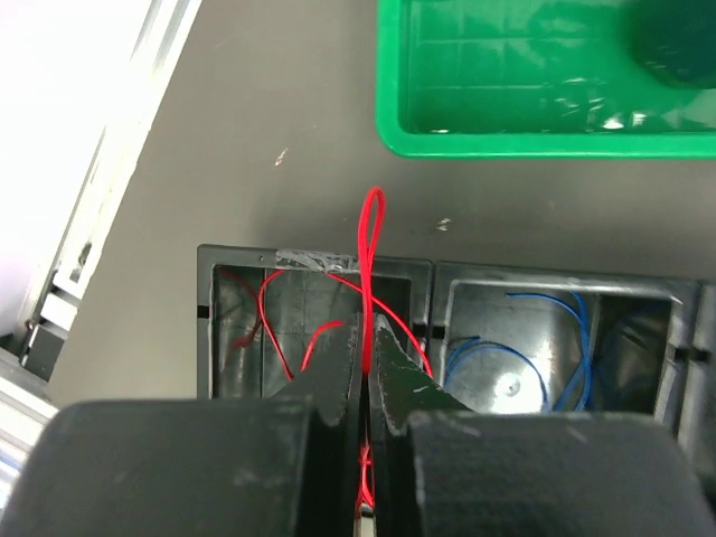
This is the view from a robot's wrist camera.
Q1. Compute the depth of the point at <208, 301> in camera coordinates.
A1. 23 centimetres

Q2. The point at <699, 451> from the point at <208, 301>, distance?
A2. 25 centimetres

Q3. What depth does the camera see the point at <563, 461> at?
A3. 3 centimetres

Q4. What's the depth to the point at <638, 436>?
A4. 3 centimetres

Q5. What's the depth to the point at <135, 284>?
A5. 32 centimetres

Q6. what depth is the point at <319, 280> at
A6. 30 centimetres

Q7. How far is the point at <699, 451> from me, looking through this camera?
A7. 21 centimetres

Q8. Tell me how far into the scene the point at <274, 144> sits, measured from the camera.
A8. 29 centimetres

